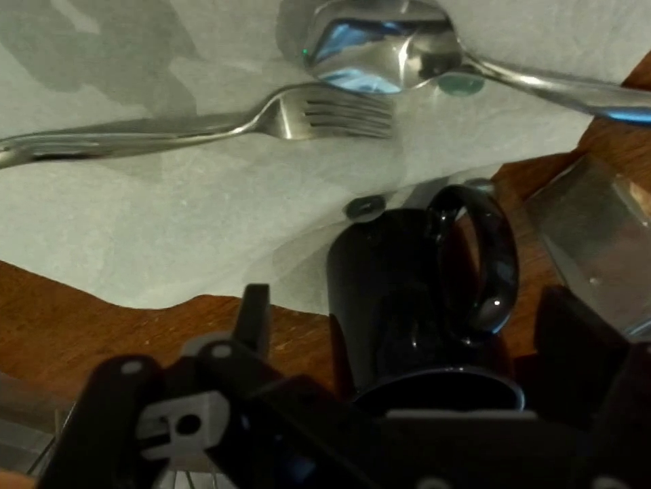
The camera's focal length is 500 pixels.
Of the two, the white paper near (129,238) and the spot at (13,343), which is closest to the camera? The white paper near (129,238).
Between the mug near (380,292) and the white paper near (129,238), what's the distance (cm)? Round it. 14 cm.
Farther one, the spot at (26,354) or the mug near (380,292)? The spot at (26,354).
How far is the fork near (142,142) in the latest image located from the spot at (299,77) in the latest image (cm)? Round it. 8 cm.
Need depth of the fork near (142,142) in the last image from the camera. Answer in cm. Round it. 22 cm.
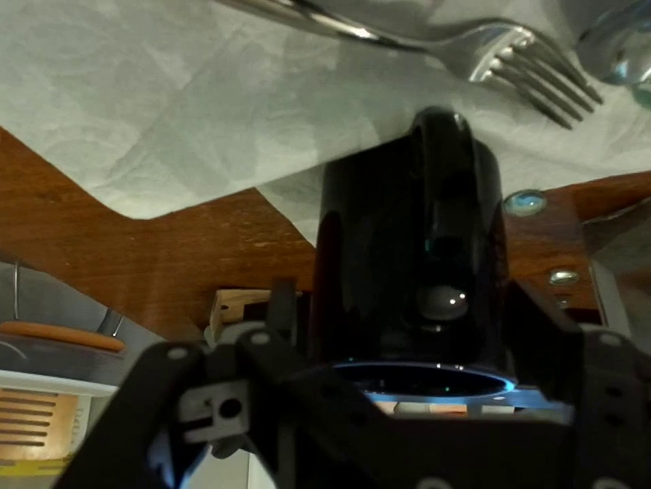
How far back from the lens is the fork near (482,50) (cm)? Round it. 17 cm.
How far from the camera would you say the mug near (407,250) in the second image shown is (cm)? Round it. 18 cm.
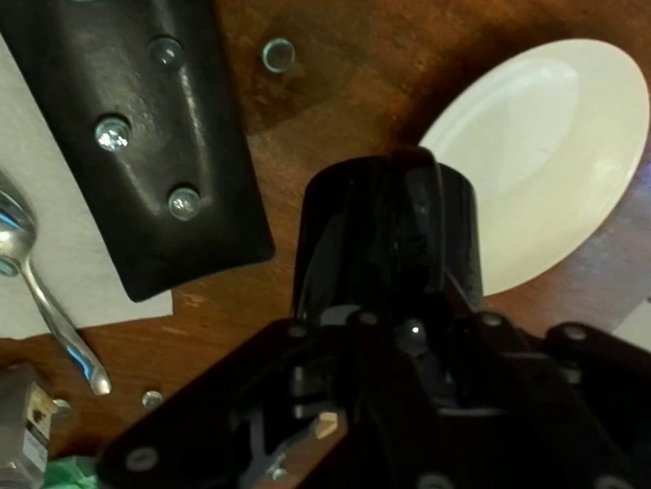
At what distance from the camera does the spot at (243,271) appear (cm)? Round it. 38 cm.
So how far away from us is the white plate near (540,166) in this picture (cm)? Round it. 41 cm.
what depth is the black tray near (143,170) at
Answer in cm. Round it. 28 cm.
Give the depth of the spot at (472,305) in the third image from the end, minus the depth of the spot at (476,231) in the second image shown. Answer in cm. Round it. 3 cm.
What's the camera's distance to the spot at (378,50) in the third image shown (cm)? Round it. 32 cm.
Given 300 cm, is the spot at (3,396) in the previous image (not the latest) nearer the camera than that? Yes.
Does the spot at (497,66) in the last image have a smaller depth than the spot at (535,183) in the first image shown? No.
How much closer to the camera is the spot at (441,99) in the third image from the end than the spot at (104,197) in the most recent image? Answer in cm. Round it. 7 cm.
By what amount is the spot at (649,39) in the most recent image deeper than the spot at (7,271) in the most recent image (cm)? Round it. 8 cm.
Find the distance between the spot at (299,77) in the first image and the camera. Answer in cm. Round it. 21 cm.
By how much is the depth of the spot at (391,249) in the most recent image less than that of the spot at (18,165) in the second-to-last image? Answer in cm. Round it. 8 cm.
